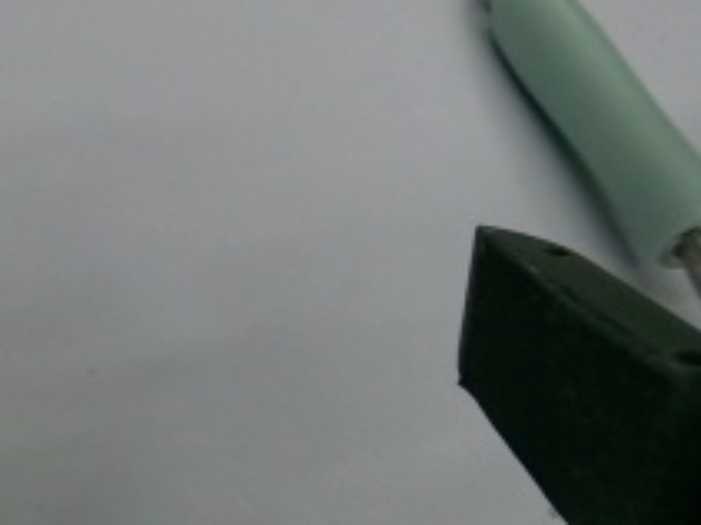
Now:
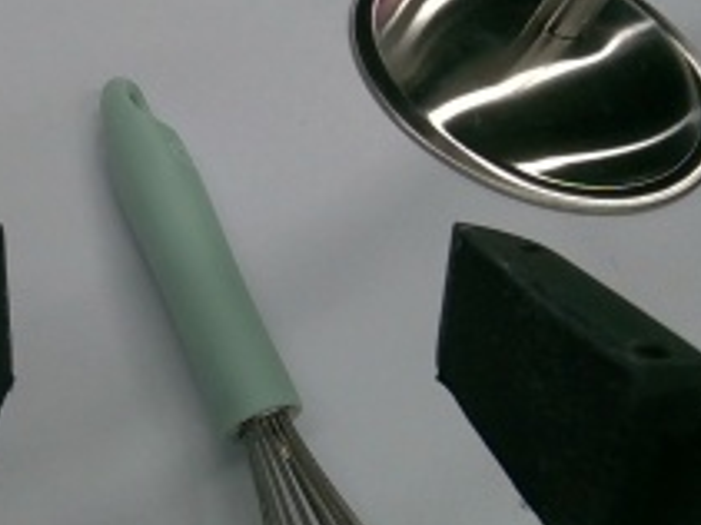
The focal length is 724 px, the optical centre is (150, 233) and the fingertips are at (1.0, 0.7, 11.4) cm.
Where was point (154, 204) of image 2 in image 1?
[559, 48]
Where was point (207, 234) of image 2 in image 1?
[619, 73]
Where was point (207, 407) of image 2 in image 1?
[623, 235]
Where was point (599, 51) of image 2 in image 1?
out of view
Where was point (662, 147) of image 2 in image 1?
out of view
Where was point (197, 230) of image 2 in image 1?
[608, 70]
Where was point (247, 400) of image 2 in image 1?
[684, 211]
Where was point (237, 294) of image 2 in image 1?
[657, 128]
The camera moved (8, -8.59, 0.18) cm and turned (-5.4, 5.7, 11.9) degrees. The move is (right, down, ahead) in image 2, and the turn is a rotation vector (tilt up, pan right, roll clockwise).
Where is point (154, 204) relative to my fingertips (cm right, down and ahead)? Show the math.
Same point in image 1: (559, 48)
Lens distortion: small
Corrected for the turn = (559, 48) rotated by (5.4, -5.7, -11.9) degrees = (429, -89)
Shift in y = -89 - 204 = -293 px
Pixels from centre = -89 - 233 = -322 px
Depth = (focal length × move down - pixels from centre × move ahead) / shift = (724 × (-8.59) - (-322) × 0.18) / (-293) = (-6219.16 - (-57.96)) / (-293) = -6161.2 / (-293) = 21.0 cm
Right of the camera = (x - centre x) × depth / focal length = (154 - 150) × 21.0 / 724 = 0.1 cm
Down from the camera = (y - centre y) × depth / focal length = (204 - 233) × 21.0 / 724 = -0.8 cm
From the fingertips = (right, down, depth) - fingertips = (0.1, -0.8, 21.0) - (1.0, 0.7, 11.4) = (-0.9, -1.5, 9.6) cm
Is that point where the fingertips would close? no
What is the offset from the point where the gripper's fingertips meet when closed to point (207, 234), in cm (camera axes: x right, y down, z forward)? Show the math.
Same point in image 1: (619, 73)
Lens distortion: small
Corrected for the turn = (619, 73) rotated by (5.4, -5.7, -11.9) degrees = (488, -74)
Shift in y = -74 - 234 = -308 px
Pixels from centre = -74 - 233 = -307 px
Depth = (focal length × move down - pixels from centre × move ahead) / shift = (724 × (-8.59) - (-307) × 0.18) / (-308) = (-6219.16 - (-55.26)) / (-308) = -6163.9 / (-308) = 20.0 cm
Right of the camera = (x - centre x) × depth / focal length = (207 - 150) × 20.0 / 724 = 1.6 cm
Down from the camera = (y - centre y) × depth / focal length = (234 - 233) × 20.0 / 724 = 0.0 cm
From the fingertips = (right, down, depth) - fingertips = (1.6, 0.0, 20.0) - (1.0, 0.7, 11.4) = (0.6, -0.7, 8.6) cm
Is that point where the fingertips would close? no
